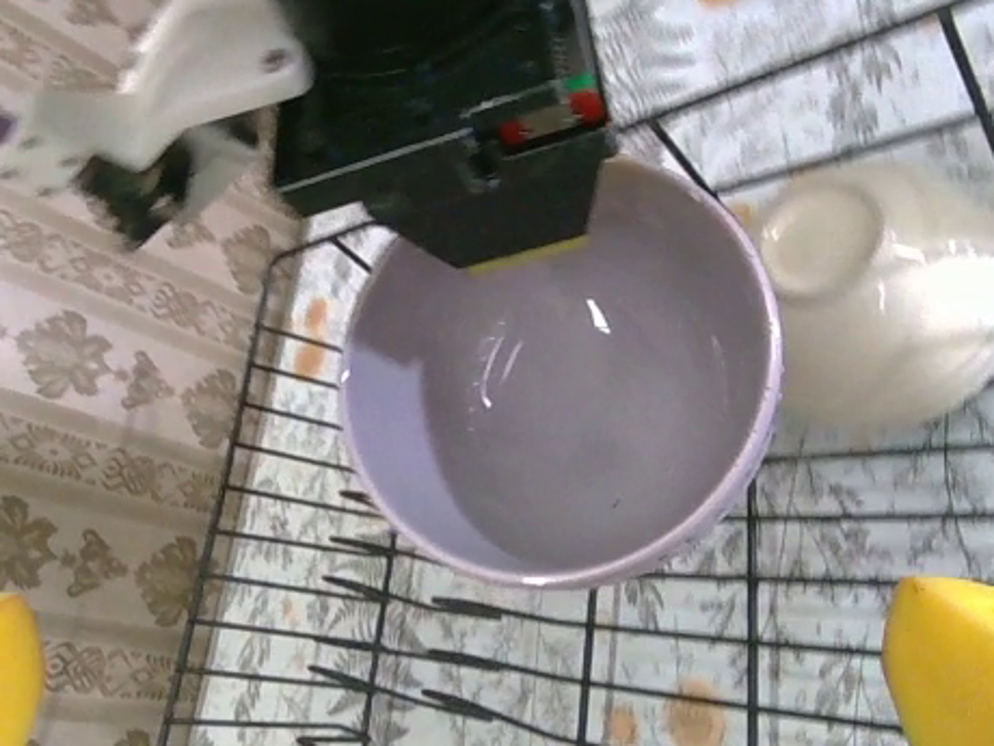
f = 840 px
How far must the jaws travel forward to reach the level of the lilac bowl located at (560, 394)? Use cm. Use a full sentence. The approach depth from the fingertips to the lilac bowl located at (560, 394) is about 15.3 cm.
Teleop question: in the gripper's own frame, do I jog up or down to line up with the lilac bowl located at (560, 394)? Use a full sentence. To aim directly at the lilac bowl located at (560, 394), the end effector must shift, in its own frame, down.
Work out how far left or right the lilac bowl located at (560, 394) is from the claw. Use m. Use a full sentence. To be in line with the lilac bowl located at (560, 394), the fingertips should slide 0.035 m right.
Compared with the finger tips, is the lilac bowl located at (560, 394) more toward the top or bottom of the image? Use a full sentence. The lilac bowl located at (560, 394) is nearer the top of the image than the finger tips.
